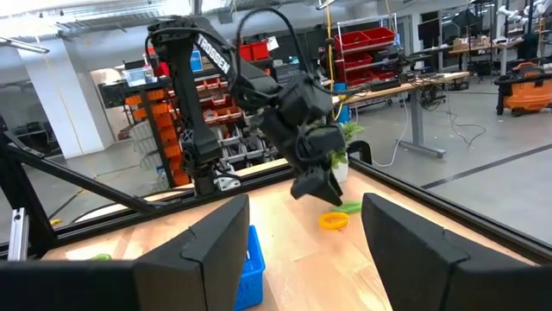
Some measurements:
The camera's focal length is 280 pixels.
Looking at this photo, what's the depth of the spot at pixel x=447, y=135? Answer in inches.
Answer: 127.7 in
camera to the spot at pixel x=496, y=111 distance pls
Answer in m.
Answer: 3.689 m
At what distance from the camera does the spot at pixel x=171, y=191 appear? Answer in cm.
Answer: 76.8 cm
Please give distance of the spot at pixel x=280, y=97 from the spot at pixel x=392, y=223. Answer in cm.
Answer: 40.1 cm
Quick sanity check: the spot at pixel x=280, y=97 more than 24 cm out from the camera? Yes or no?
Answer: yes
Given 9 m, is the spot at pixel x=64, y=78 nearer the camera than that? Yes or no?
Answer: yes
